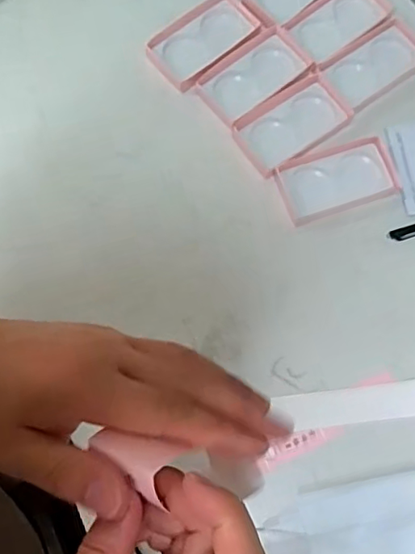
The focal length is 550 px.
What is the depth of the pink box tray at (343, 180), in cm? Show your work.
Edge pixels: (281, 197), (390, 160)
Physical span ≈ 14.7 cm
Span in the image = √((390 - 281)² + (197 - 160)²) = 115 px
Depth = focal length × physical span / span in the image = 550 × 14.7 / 115 = 70.3 cm
